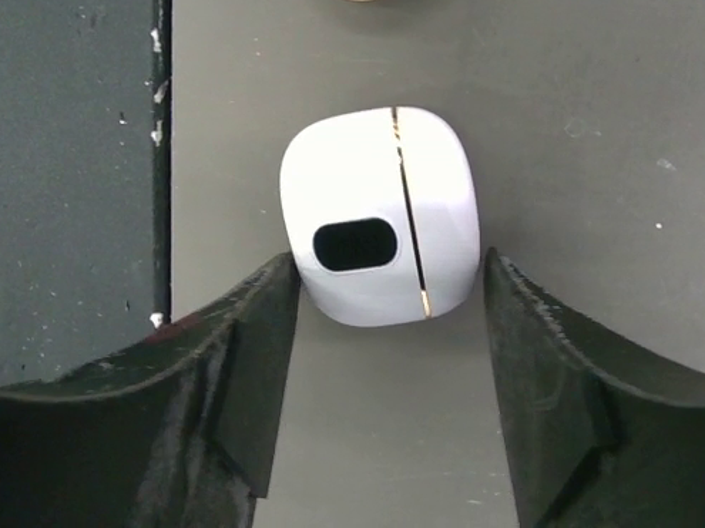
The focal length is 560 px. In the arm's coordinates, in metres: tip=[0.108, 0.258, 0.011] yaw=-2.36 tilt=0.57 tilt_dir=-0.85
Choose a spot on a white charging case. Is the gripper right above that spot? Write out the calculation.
White charging case: at (375, 182)
Going straight down, the gripper lands at: (391, 266)
Error right in the image ≈ -0.004 m
Error up in the image ≈ 0.027 m
Image right, in the arm's axes = (cos(yaw), sin(yaw)) = (cos(-2.36), sin(-2.36)) = (-0.710, -0.704)
Image up, in the arm's axes = (-sin(yaw), cos(yaw)) = (0.704, -0.710)
Move = error right · image right + error up · image up = -0.004 · (-0.710, -0.704) + 0.027 · (0.704, -0.710) = (0.022, -0.016) m
Goal = tip + move = (0.108, 0.258) + (0.022, -0.016) = (0.130, 0.242) m
Length of the move = √(0.022² + (-0.016)²) = 0.027 m
Lined up (within 0.02 m)? 0.027 ≥ 0.02, so no
